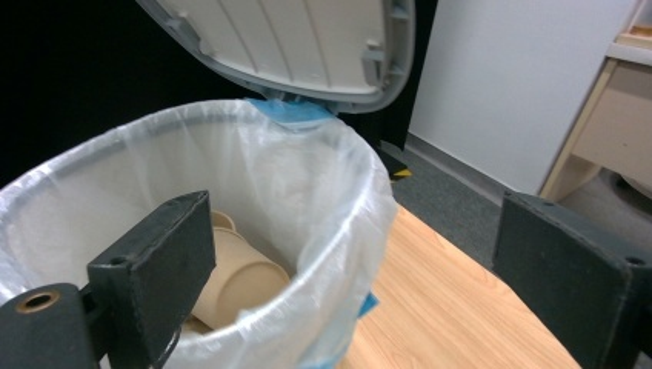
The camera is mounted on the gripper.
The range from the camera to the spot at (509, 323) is 0.39 m.
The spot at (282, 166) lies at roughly 0.28 m from the camera.
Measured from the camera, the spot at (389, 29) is 0.16 m away.
